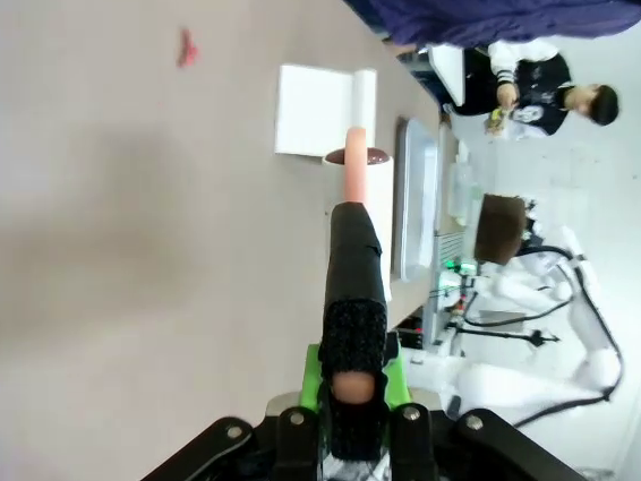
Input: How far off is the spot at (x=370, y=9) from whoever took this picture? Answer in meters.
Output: Estimated at 0.716 meters.
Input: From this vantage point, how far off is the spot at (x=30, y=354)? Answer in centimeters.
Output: About 21.4 centimeters.
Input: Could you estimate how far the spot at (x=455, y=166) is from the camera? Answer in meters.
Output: It's about 2.360 meters away.
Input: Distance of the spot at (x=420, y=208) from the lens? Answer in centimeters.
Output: Roughly 104.6 centimeters from the viewpoint.
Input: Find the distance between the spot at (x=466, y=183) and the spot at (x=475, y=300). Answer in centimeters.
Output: They're about 73.6 centimeters apart.
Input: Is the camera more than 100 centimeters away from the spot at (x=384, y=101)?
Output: No
